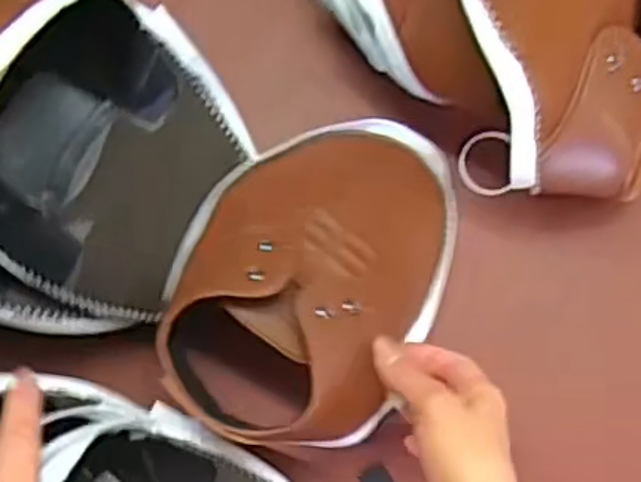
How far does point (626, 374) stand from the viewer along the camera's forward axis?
2.035 feet

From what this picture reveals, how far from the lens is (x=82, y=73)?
1.893ft

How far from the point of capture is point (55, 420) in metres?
0.501

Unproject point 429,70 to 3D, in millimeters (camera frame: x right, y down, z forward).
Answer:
(71, -109, 571)

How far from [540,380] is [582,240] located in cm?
10.8

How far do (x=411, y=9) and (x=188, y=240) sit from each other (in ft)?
0.691

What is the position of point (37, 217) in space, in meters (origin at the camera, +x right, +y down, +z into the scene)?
(-0.181, -0.013, 0.548)

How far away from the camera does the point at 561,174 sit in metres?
0.557

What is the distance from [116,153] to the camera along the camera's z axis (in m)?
0.583

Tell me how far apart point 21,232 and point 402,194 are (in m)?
0.259

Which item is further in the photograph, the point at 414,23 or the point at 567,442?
the point at 567,442

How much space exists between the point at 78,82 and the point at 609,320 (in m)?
0.411

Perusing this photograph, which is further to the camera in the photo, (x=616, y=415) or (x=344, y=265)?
(x=616, y=415)

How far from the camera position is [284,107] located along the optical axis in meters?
0.644

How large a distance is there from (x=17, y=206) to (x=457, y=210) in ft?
0.987

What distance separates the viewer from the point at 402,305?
598mm

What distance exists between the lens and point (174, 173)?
60.2 centimetres

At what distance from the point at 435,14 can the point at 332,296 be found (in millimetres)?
189

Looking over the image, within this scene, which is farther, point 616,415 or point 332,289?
point 616,415

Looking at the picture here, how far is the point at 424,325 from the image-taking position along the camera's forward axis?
1.969ft

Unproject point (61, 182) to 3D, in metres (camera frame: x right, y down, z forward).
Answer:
(-0.169, -0.037, 0.562)
